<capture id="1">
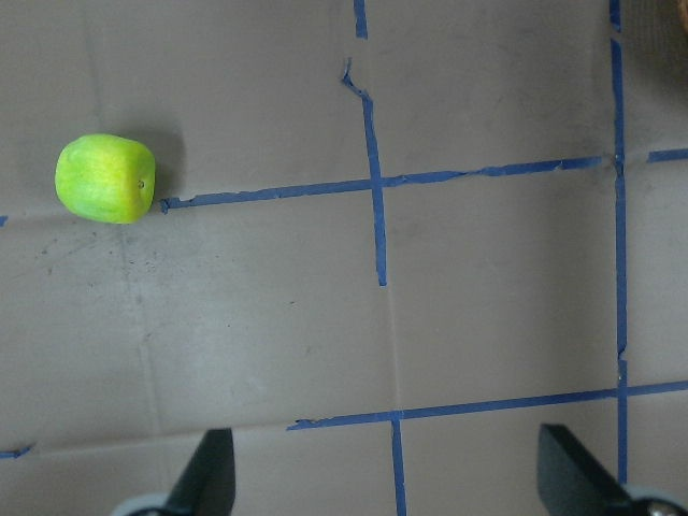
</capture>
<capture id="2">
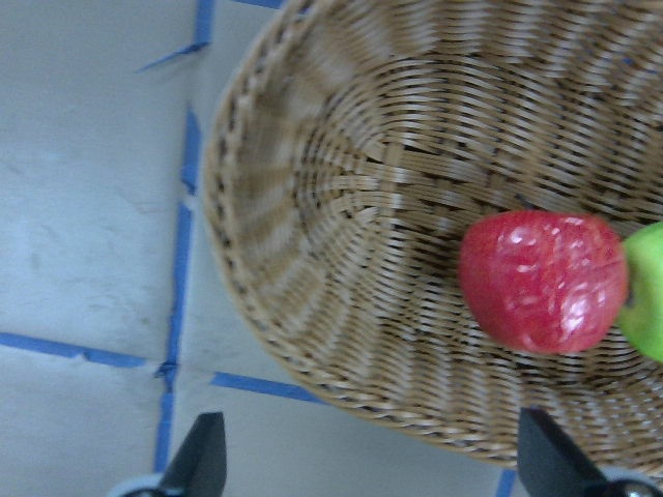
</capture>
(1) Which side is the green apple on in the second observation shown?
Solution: right
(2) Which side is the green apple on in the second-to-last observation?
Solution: left
